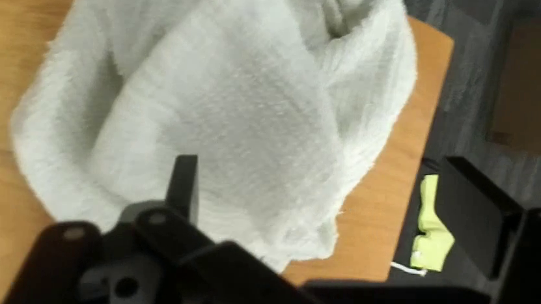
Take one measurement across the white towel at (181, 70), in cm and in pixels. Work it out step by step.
Real size ≈ 17.7 cm
Endpoints: (53, 41), (395, 119)
Apparent size = √((395 − 53)² + (119 − 41)²) = 351 px
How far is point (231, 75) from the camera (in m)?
0.21
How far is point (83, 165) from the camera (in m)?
0.22
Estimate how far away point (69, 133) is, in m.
0.21
